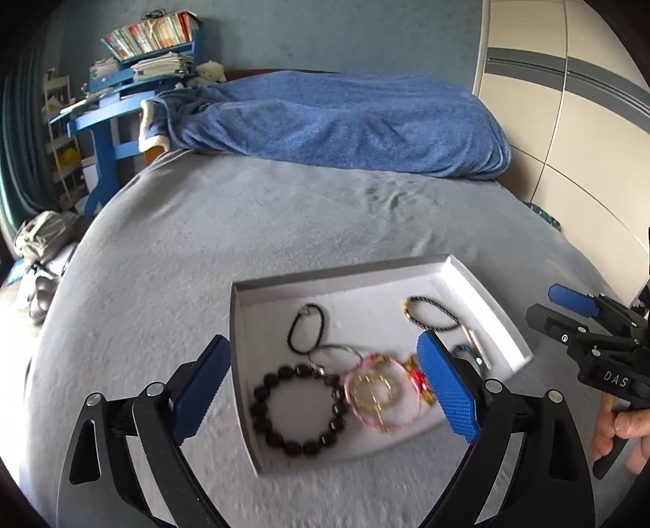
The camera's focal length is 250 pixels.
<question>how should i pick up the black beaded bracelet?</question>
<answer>pinch it gently and lift slowly</answer>
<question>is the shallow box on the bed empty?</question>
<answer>no, it has several bracelets and other bits of jewellery in it.</answer>
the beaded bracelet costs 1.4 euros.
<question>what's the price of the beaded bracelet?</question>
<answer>1.4 euros</answer>
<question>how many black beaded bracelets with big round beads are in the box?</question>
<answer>there is one bracelet with big round black beads.</answer>
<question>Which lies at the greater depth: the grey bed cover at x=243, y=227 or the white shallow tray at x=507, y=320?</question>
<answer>The grey bed cover.</answer>
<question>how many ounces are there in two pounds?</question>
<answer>there are 32 ounces in two pounds.</answer>
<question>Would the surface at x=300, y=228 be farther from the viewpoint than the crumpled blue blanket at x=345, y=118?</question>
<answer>No.</answer>
